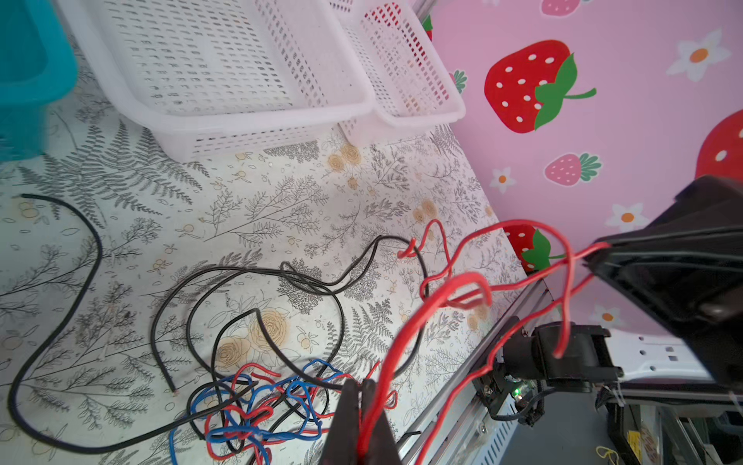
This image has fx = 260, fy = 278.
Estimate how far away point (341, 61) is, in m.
0.336
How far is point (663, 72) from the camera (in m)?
0.449
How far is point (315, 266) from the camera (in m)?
0.331
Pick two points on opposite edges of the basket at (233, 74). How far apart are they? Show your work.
Real size ≈ 25.7 cm
Opposite edges: (98, 80), (368, 80)
Size in the image = 368 - 98 = 270 px
